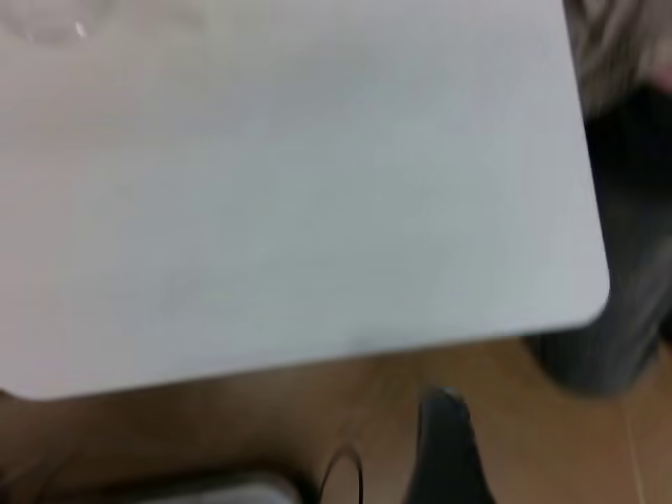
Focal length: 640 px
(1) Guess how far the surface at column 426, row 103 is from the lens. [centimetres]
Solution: 45.4 cm.
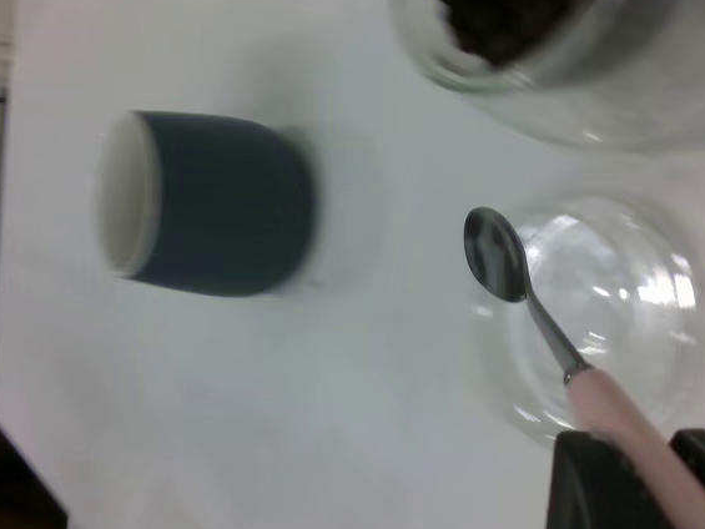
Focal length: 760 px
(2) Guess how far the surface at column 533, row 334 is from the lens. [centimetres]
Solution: 27.6 cm.
